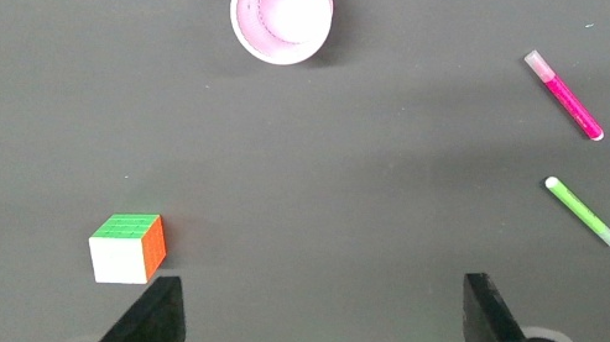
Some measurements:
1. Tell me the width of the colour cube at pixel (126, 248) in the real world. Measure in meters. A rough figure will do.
Approximately 0.09 meters.
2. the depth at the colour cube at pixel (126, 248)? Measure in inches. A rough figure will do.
Approximately 21 inches.
